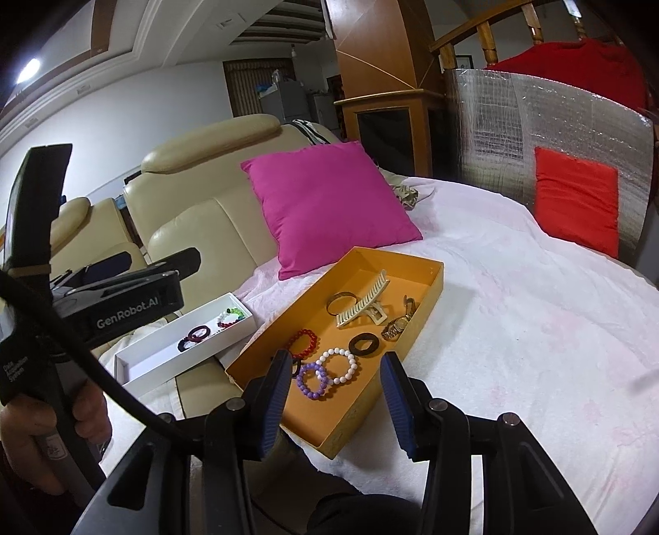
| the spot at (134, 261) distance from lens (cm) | 59 |
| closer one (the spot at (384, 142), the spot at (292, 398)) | spot at (292, 398) |
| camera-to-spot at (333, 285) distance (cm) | 50 |
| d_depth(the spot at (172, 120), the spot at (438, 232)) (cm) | 188 |
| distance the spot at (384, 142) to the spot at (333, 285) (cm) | 84 |
